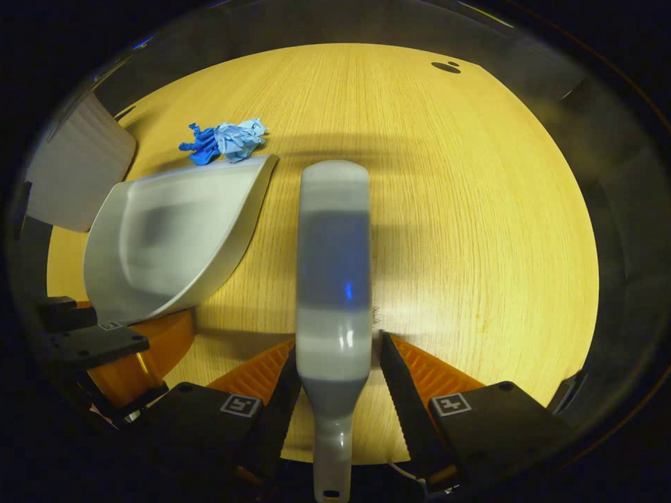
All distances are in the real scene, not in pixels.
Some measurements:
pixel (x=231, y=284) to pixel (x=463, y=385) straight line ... 18.7cm
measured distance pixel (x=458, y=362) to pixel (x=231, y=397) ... 17.7cm
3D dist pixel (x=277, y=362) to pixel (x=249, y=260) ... 9.9cm
